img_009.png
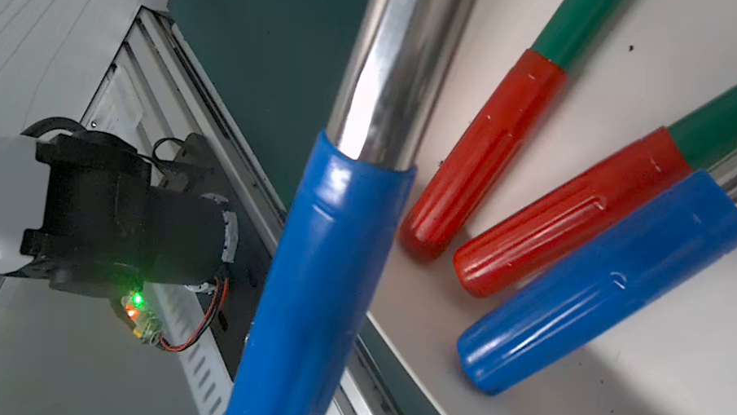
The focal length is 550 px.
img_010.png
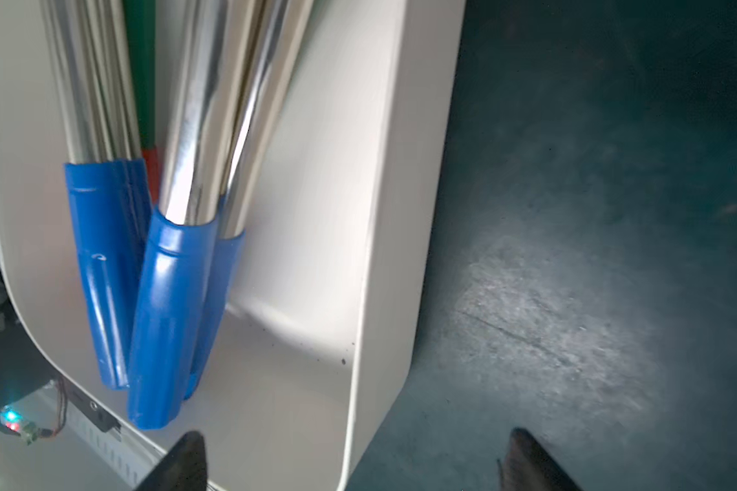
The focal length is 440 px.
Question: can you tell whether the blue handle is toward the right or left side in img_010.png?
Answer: left

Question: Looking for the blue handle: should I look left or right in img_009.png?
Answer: right

